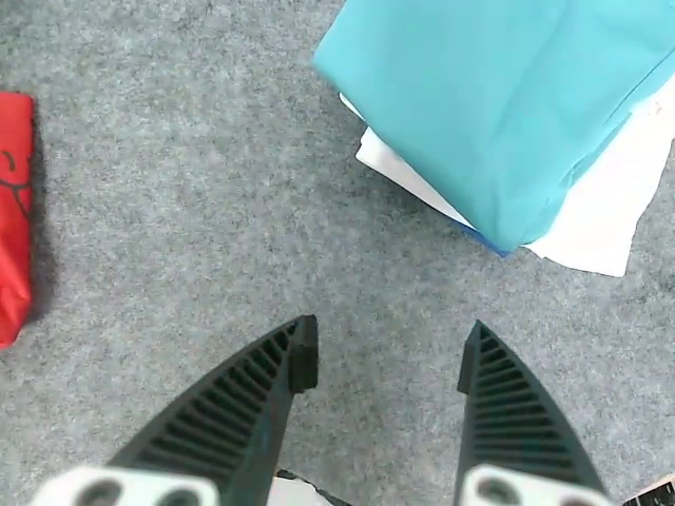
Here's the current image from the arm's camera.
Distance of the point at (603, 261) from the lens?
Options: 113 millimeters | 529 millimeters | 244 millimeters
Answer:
244 millimeters
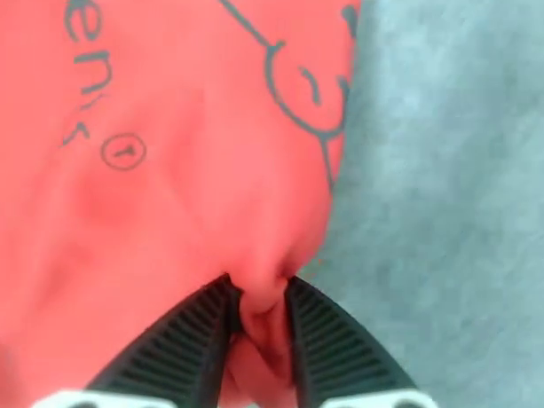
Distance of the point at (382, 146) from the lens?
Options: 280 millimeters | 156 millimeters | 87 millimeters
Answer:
156 millimeters
